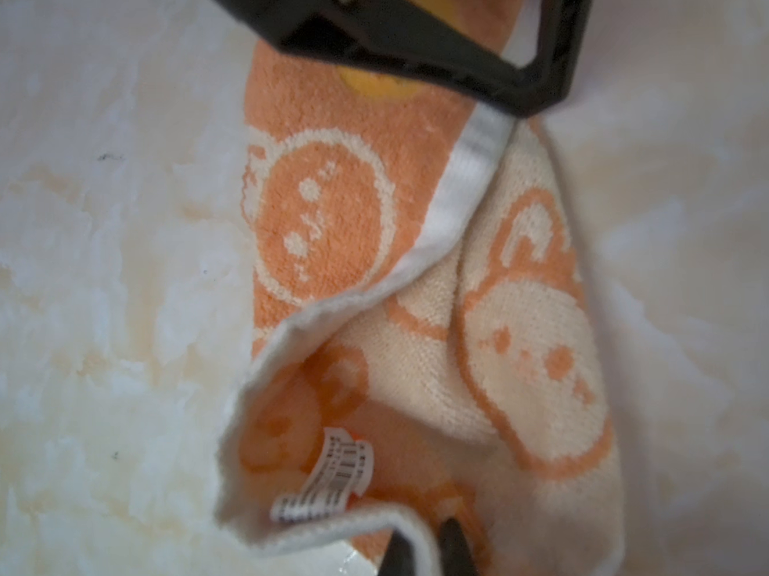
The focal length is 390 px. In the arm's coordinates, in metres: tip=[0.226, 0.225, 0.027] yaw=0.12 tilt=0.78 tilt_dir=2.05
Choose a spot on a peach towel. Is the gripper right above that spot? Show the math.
Peach towel: at (424, 341)
Where the gripper would land: (436, 527)
Gap right in the image ≈ 0.001 m
Gap up in the image ≈ 0.046 m
Image right, in the arm's axes = (cos(yaw), sin(yaw)) = (cos(0.12), sin(0.12)) = (0.993, 0.120)
Image up, in the arm's axes = (-sin(yaw), cos(yaw)) = (-0.120, 0.993)
Move = gap right × image right + gap up × image up = 0.001 × (0.993, 0.120) + 0.046 × (-0.120, 0.993) = (-0.005, 0.046) m
Goal = tip + move = (0.226, 0.225) + (-0.005, 0.046) = (0.221, 0.271) m
Distance to move = √((-0.005)² + 0.046²) = 0.046 m
Lined up (within 0.02 m)? 0.046 ≥ 0.02, so no
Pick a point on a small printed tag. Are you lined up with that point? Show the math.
Small printed tag: at (339, 477)
Where the gripper would land: (436, 527)
Gap right in the image ≈ -0.018 m
Gap up in the image ≈ 0.014 m
Image right, in the arm's axes = (cos(yaw), sin(yaw)) = (cos(0.12), sin(0.12)) = (0.993, 0.120)
Image up, in the arm's axes = (-sin(yaw), cos(yaw)) = (-0.120, 0.993)
Move = gap right × image right + gap up × image up = -0.018 × (0.993, 0.120) + 0.014 × (-0.120, 0.993) = (-0.020, 0.012) m
Goal = tip + move = (0.226, 0.225) + (-0.020, 0.012) = (0.206, 0.237) m
Distance to move = √((-0.020)² + 0.012²) = 0.023 m
Lined up (within 0.02 m)? 0.023 ≥ 0.02, so no
